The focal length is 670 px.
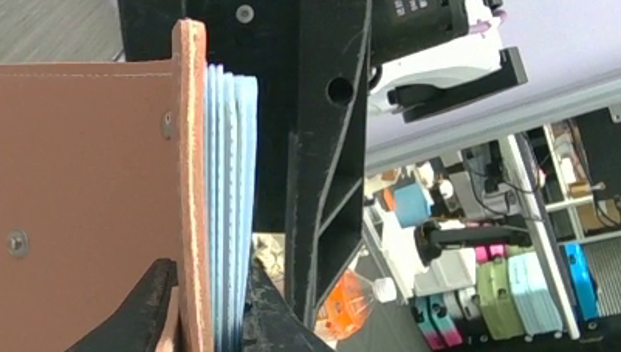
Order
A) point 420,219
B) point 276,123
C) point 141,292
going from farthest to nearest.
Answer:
point 420,219 → point 276,123 → point 141,292

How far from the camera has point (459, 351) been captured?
16.731 ft

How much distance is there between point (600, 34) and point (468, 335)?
4530mm

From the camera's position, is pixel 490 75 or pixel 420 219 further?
pixel 420 219

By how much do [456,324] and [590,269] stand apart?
1.07 meters

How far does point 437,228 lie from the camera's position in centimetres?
159.5

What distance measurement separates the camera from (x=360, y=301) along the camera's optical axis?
2.950 ft

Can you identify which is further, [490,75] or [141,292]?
[490,75]

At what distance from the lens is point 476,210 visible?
1.13 m

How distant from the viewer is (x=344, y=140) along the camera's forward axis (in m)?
0.23

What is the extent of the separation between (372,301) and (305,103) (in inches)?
28.75

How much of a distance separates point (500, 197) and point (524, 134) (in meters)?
0.12

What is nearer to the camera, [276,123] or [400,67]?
[276,123]

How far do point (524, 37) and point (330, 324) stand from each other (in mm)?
424

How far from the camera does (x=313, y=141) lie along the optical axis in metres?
0.20

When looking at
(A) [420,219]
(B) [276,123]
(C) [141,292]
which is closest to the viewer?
(C) [141,292]

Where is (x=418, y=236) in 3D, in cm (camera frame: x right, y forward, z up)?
(24.7, 162.4, -14.3)

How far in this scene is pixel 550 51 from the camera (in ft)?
2.78

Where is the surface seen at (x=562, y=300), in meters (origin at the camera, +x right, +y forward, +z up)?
(0.396, 1.127, -0.198)

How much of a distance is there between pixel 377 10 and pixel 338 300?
62.9 centimetres

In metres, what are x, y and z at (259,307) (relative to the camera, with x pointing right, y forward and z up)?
(-0.008, 0.107, -0.021)

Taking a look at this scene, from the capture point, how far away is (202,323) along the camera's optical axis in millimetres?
104

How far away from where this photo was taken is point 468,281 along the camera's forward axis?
4.89 meters
